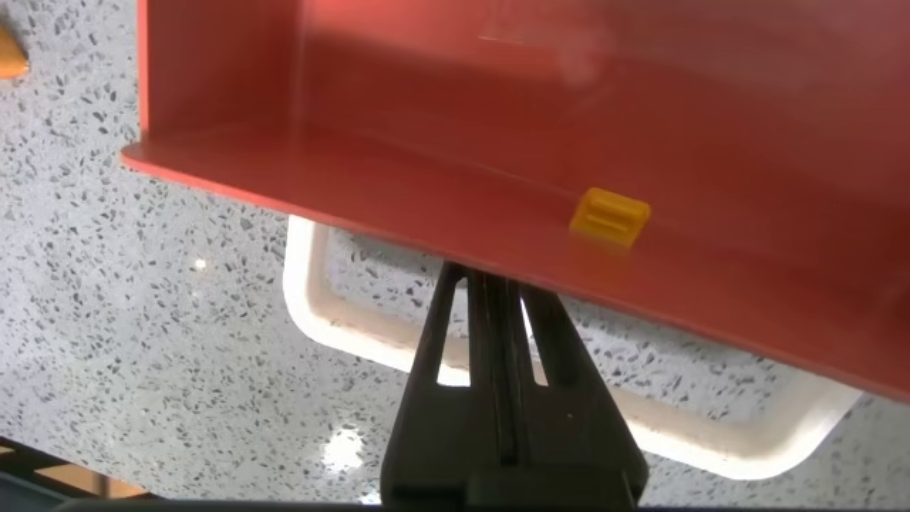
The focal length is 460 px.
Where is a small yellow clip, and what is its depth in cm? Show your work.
Location: (612, 215)
Edges: (577, 207), (642, 227)
Size in the image = √((642 - 577)² + (227 - 207)²) = 68 px
Actual size ≈ 1.8 cm
Depth = focal length · actual size / size in the image = 460 · 1.8 / 68 = 12.2 cm
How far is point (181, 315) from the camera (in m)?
0.192
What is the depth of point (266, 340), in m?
0.190
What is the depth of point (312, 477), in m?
0.216
